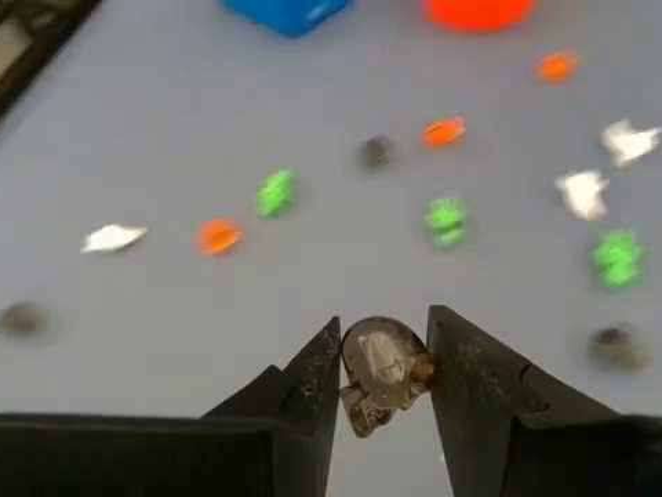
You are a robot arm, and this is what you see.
Out of pixel [568, 104] and pixel [428, 301], closest to the camera is pixel [428, 301].
The actual distance between pixel [568, 104] and pixel [331, 210] is close to 8 inches.
Pixel [287, 345] appears at a camera distance of 10 inches.
